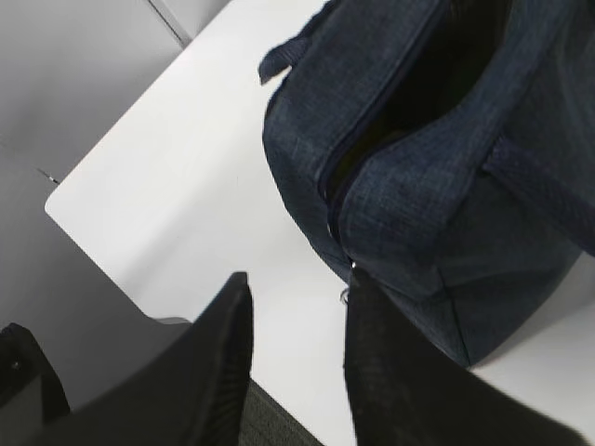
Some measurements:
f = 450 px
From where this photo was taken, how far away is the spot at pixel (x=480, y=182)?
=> Looks like 6.7 inches.
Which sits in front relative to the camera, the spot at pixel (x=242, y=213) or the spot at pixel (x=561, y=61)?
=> The spot at pixel (x=561, y=61) is closer to the camera.
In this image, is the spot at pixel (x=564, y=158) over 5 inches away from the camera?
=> yes
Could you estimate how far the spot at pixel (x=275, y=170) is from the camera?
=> 9.4 inches from the camera.
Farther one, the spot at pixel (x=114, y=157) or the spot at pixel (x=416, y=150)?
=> The spot at pixel (x=114, y=157) is further.
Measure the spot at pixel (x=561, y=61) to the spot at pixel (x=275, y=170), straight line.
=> Just about 5.4 inches.
